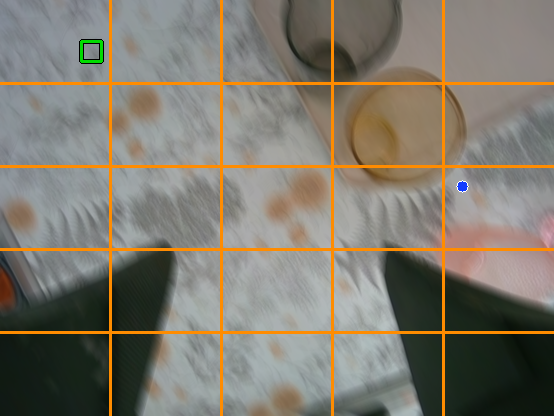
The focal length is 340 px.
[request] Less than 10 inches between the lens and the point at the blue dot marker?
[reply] No
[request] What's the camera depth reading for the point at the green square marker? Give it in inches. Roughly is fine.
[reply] 16
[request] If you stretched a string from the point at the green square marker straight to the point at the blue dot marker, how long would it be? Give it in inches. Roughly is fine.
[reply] 18
